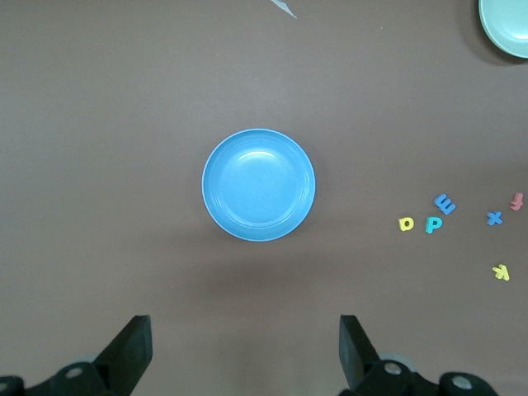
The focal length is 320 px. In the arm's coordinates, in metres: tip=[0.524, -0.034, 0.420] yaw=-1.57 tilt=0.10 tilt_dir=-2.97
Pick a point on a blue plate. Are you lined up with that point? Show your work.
Blue plate: at (259, 177)
Where the gripper would land: (256, 194)
Error right in the image ≈ 0.005 m
Error up in the image ≈ 0.029 m
Image right, in the arm's axes = (cos(yaw), sin(yaw)) = (cos(-1.57), sin(-1.57)) = (0.001, -1.000)
Image up, in the arm's axes = (-sin(yaw), cos(yaw)) = (1.000, 0.001)
Move = error right × image right + error up × image up = 0.005 × (0.001, -1.000) + 0.029 × (1.000, 0.001) = (0.029, -0.005) m
Target = tip + move = (0.524, -0.034) + (0.029, -0.005) = (0.553, -0.039) m
Distance to move = √(0.029² + (-0.005)²) = 0.029 m
Lined up (within 0.02 m)? 0.029 ≥ 0.02, so no
